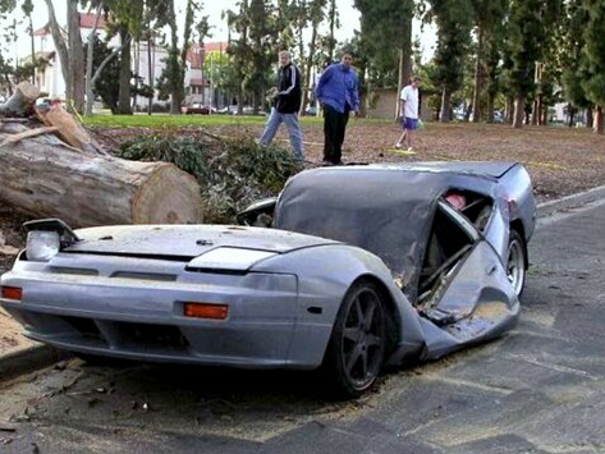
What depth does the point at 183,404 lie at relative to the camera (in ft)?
15.7

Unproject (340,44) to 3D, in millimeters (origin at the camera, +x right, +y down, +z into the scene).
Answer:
(2761, -13190, 66255)

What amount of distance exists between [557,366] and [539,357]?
0.21 meters

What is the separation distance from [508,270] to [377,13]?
2880cm

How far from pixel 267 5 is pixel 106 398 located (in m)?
55.6

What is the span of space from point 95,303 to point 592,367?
10.2 feet

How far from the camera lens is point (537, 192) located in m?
16.3

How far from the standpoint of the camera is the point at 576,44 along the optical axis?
4254 centimetres

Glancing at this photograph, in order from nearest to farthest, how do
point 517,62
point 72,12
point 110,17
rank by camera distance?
point 72,12, point 517,62, point 110,17

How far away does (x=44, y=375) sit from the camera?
538cm

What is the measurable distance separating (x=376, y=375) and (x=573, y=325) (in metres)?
2.31

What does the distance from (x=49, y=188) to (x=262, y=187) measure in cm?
362

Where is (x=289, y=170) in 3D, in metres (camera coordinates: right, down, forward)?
(-0.16, -0.71, 11.63)

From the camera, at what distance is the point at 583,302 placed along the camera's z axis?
7.52m

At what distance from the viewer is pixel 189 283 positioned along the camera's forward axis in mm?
4223

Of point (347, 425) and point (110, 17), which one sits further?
point (110, 17)

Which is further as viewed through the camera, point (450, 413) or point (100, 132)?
point (100, 132)

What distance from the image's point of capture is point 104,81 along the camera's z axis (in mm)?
57621

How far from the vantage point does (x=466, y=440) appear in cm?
435

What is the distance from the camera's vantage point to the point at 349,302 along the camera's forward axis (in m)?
4.68

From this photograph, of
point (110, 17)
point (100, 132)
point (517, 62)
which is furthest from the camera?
point (110, 17)

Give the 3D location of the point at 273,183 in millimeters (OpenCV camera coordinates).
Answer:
(-357, -527, 11095)
